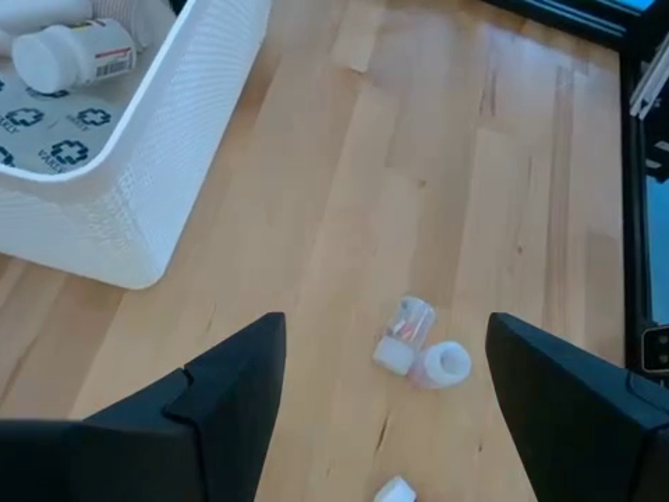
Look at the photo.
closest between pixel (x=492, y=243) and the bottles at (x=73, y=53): bottles at (x=73, y=53)
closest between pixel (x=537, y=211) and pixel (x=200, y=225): pixel (x=200, y=225)
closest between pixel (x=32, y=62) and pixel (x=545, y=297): pixel (x=32, y=62)
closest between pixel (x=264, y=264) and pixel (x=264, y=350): pixel (x=264, y=350)
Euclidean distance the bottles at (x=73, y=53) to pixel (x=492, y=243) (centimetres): 42.6
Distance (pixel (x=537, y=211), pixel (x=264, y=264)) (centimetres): 31.0
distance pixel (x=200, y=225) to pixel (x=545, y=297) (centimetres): 35.2
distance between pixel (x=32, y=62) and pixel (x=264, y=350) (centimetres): 40.0
